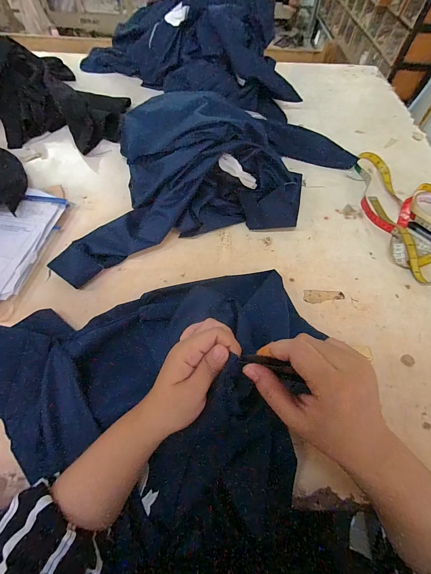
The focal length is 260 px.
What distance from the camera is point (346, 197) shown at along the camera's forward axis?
56.1cm

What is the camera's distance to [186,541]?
0.902 ft

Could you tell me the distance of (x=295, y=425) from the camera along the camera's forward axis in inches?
7.77

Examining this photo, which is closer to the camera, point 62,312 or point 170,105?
point 62,312

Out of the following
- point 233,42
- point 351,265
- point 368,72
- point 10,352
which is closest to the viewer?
point 10,352

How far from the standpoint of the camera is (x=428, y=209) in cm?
54.7

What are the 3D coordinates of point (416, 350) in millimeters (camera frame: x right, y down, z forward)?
(293, 93, 385)

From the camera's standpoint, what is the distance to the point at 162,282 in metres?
0.442

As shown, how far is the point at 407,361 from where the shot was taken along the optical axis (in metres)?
0.380

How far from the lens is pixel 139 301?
38.5 cm

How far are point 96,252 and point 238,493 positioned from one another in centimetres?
39.1

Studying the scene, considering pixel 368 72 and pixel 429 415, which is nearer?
pixel 429 415

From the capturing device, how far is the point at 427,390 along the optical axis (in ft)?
1.187

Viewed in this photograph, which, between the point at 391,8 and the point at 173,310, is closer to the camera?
the point at 173,310

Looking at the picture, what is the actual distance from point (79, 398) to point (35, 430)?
0.062 meters

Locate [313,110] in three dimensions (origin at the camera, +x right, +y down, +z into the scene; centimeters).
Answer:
(27.9, -50.3, 75.2)

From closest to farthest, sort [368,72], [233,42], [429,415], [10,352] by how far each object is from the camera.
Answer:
[10,352] < [429,415] < [233,42] < [368,72]

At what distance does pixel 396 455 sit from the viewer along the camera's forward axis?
0.208 m

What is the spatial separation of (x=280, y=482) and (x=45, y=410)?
0.284 metres

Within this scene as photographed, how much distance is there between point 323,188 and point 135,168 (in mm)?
391

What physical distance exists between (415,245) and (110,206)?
57.2 centimetres

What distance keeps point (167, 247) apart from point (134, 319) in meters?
0.157

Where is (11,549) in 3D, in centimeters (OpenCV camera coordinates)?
(-17.0, 21.8, 22.0)
